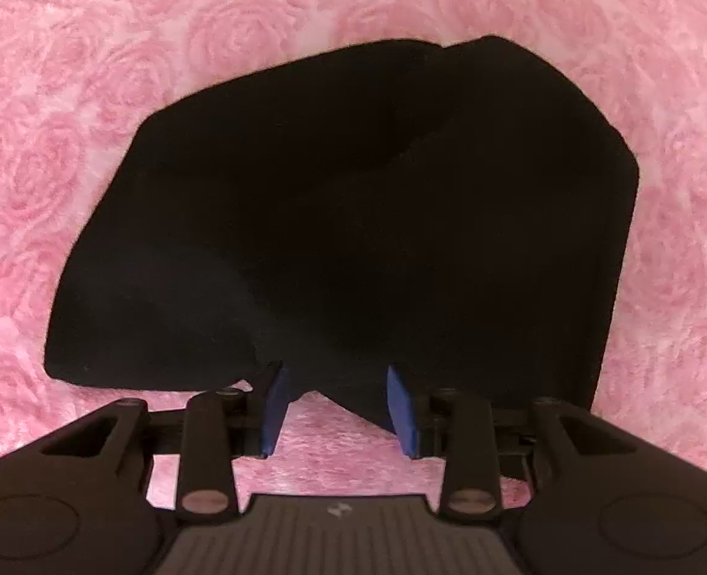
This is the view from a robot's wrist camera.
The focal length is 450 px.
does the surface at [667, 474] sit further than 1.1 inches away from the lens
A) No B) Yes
B
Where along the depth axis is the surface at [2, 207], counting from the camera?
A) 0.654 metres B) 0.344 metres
B
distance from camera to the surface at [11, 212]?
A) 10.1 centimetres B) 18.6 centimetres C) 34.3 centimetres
C
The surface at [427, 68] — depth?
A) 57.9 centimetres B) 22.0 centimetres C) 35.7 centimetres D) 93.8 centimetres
C
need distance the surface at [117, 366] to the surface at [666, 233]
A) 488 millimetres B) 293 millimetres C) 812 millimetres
A
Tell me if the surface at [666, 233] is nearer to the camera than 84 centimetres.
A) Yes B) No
A
